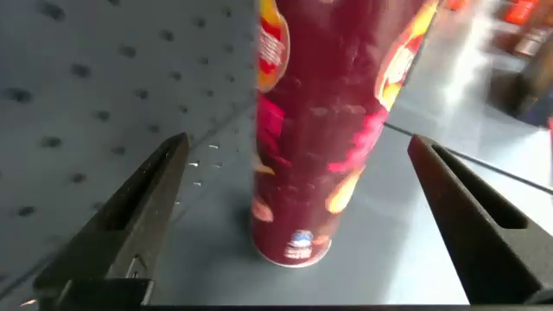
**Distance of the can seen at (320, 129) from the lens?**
11.5 centimeters.

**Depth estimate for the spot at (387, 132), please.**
33.1 centimeters.

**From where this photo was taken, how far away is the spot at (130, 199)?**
8.9 centimeters.

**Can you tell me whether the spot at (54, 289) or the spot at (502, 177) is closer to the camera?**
The spot at (54, 289).

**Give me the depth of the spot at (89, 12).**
11.1 centimeters.

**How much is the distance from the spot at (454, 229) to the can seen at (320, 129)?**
5.9 centimeters.

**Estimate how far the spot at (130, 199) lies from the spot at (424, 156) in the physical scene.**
11.0 centimeters.

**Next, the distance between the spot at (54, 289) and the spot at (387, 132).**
32.9 centimeters.

